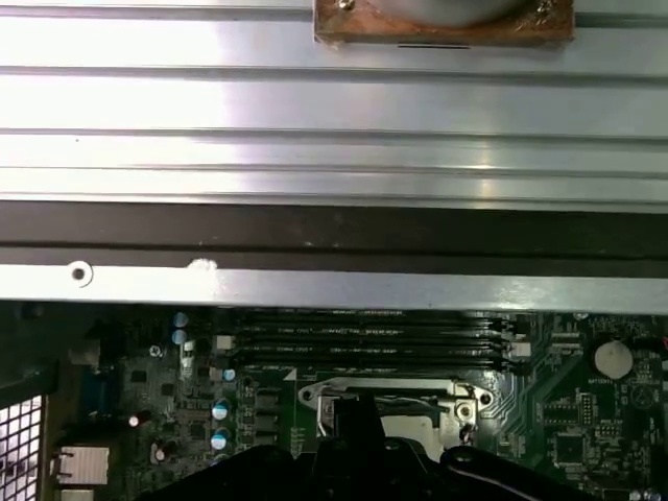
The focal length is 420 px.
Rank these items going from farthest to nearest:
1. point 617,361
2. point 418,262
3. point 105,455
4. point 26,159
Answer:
1. point 26,159
2. point 617,361
3. point 105,455
4. point 418,262

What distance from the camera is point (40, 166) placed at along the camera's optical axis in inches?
10.10

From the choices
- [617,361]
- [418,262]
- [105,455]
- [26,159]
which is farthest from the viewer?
[26,159]

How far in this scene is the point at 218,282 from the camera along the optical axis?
0.246 feet

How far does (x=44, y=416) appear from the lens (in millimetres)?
184

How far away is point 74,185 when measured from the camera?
257 millimetres

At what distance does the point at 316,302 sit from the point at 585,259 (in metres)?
0.049

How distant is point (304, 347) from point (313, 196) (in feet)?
0.309

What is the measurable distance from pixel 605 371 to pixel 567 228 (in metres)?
0.185

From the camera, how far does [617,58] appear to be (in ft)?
0.838

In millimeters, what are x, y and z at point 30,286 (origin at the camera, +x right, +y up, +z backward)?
(-55, -6, -76)

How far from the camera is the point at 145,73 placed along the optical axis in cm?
25.4

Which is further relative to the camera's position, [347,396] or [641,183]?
[641,183]

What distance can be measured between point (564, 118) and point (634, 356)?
14.5 centimetres

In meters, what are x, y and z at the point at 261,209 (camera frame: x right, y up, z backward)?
(-0.013, 0.008, -0.074)

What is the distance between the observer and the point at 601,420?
0.218 m

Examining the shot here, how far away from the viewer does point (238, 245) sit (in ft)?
0.246

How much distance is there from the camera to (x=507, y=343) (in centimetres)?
21.0

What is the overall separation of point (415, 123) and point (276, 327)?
0.489ft

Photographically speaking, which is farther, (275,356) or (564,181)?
(564,181)

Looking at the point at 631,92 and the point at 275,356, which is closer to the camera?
the point at 275,356

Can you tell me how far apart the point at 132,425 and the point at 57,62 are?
0.728ft

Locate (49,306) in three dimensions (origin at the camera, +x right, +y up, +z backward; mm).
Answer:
(-101, -19, -147)
